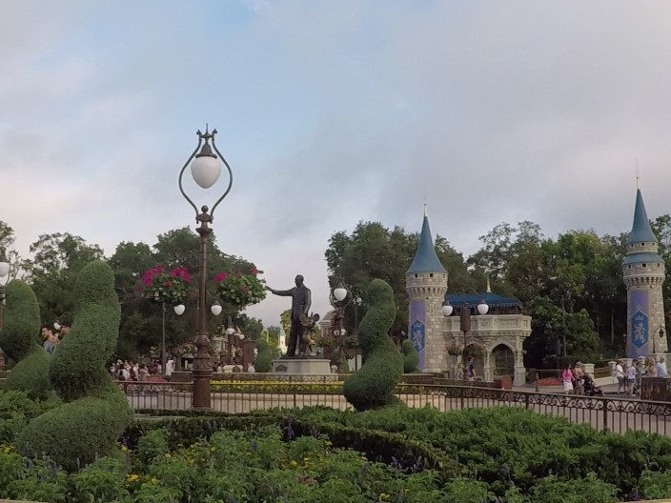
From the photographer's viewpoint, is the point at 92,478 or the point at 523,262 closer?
the point at 92,478

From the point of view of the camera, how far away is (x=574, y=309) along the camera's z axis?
200ft

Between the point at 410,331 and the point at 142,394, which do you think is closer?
the point at 142,394

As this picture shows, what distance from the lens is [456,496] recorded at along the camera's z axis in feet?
19.4

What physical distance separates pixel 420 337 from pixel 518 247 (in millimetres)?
16149

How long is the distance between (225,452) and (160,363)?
4342 cm

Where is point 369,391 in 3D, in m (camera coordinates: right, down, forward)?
(0.50, 2.08, 11.93)

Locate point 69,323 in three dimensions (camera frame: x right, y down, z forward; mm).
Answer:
(-16168, 4373, 48782)

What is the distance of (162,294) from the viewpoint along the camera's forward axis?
2064 cm

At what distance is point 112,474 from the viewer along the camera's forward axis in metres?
6.24

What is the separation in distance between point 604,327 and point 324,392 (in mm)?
50880

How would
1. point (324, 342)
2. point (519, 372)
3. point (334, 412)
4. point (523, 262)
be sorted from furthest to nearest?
point (523, 262) > point (519, 372) > point (324, 342) > point (334, 412)

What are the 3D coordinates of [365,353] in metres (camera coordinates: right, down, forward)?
(0.46, 1.58, 12.35)

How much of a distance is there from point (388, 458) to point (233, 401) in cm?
921

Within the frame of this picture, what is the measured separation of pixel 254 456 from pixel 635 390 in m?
23.6

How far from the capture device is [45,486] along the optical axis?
6.05 meters

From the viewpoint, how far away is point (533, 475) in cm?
808

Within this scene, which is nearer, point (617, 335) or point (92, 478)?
point (92, 478)

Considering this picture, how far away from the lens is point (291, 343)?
20.8m

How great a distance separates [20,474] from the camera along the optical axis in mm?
6681

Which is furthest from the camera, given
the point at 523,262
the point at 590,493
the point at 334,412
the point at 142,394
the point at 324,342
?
the point at 523,262

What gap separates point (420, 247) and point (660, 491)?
51672 mm

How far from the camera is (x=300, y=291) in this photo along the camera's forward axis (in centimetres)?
2055
